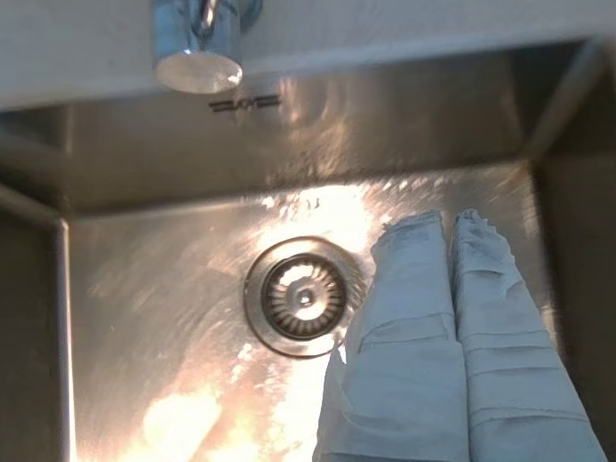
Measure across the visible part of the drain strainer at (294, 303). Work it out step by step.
True span ≈ 11.5 cm
Edges: (268, 346), (331, 243)
Span in pixels = √((331 − 268)² + (346 − 243)²) = 121 px
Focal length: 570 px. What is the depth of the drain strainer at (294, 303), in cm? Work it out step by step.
Depth = focal length × true span / span in pixels = 570 × 11.5 / 121 = 54.2 cm
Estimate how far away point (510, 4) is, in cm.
35.2
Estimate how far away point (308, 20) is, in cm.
34.9
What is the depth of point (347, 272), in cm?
54.9
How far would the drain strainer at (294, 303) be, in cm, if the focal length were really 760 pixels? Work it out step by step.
Depth = focal length × true span / span in pixels = 760 × 11.5 / 121 = 72.2 cm
